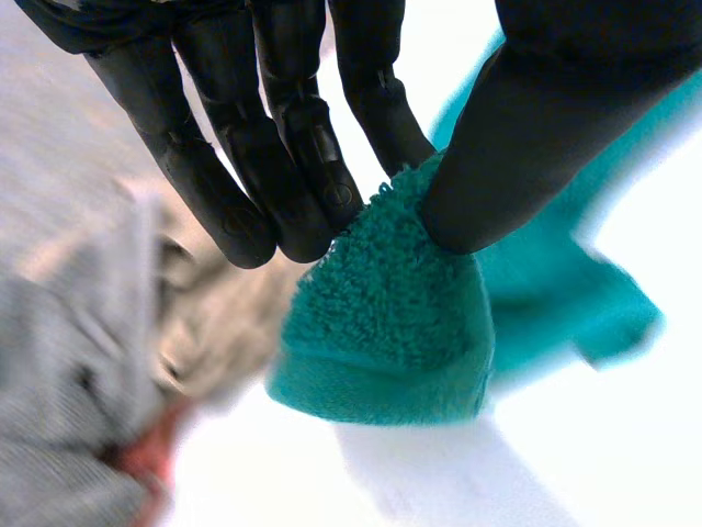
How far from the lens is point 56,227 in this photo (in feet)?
1.996

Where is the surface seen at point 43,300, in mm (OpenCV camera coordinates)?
(-233, 25, 323)

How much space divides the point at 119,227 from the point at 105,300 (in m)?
0.056

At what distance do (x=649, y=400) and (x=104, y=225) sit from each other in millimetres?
382

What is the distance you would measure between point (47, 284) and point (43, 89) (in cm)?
33.1

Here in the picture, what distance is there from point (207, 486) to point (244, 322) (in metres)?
0.120

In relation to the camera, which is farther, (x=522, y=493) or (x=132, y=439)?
(x=132, y=439)

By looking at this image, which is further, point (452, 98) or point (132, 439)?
point (452, 98)

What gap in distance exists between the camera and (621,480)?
196mm

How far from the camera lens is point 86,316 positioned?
0.314 meters

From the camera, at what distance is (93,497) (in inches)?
9.81

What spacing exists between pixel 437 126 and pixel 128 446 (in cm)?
38.6

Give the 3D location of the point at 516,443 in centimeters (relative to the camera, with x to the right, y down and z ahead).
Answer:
(8.4, 9.0, 22.0)

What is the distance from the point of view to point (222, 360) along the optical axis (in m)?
0.283

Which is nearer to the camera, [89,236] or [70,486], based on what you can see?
[70,486]

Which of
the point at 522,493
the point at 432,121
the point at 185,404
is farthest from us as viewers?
the point at 432,121

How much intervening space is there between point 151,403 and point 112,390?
2.7cm

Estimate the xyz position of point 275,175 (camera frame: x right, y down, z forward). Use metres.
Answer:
(-0.022, -0.027, 0.125)

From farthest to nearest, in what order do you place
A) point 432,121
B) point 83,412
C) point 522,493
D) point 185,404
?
1. point 432,121
2. point 185,404
3. point 83,412
4. point 522,493

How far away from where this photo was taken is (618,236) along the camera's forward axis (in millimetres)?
252

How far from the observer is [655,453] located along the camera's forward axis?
7.68 inches

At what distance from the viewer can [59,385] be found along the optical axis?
254 millimetres

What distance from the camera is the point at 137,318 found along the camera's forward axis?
0.292 metres
